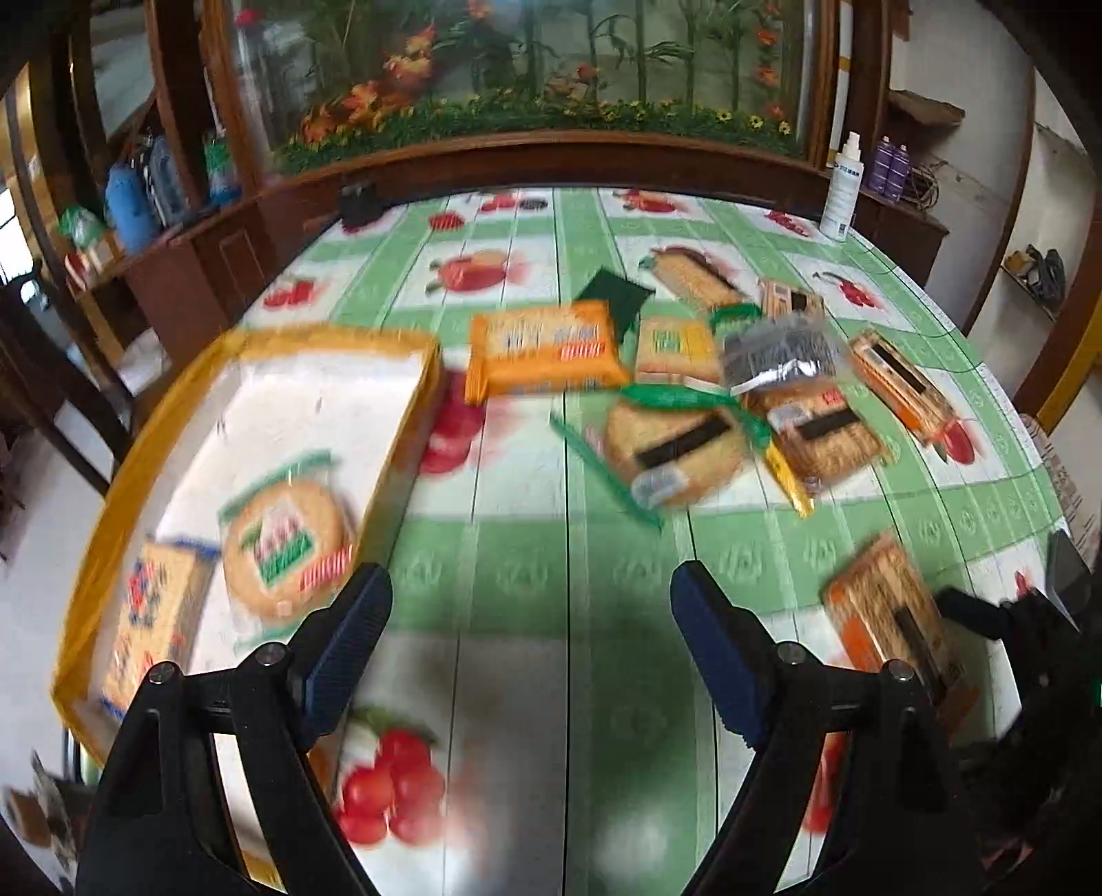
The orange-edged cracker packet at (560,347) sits 24.6 cm from the camera.
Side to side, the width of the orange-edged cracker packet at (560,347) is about 8.7 cm.
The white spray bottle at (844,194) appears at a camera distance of 38.0 cm.
